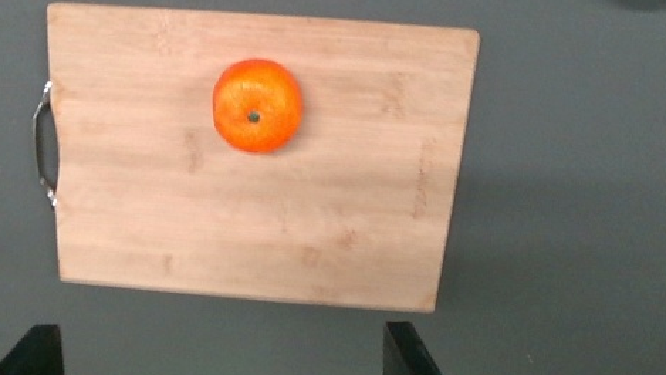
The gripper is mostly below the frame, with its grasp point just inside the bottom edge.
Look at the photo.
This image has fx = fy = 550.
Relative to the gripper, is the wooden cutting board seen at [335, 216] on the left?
No.
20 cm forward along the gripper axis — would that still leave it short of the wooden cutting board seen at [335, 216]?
Yes.
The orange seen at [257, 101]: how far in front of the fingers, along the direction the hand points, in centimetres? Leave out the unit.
22.2
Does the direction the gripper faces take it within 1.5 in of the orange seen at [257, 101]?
No.
